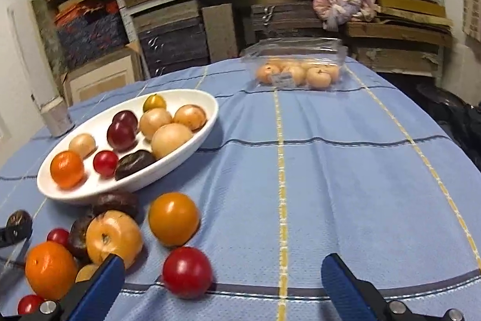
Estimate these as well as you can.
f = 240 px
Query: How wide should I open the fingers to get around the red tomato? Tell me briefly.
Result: 3 centimeters wide.
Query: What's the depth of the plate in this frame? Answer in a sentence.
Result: The plate sits about 21 centimeters away.
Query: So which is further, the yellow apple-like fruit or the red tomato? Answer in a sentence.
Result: It would be the yellow apple-like fruit.
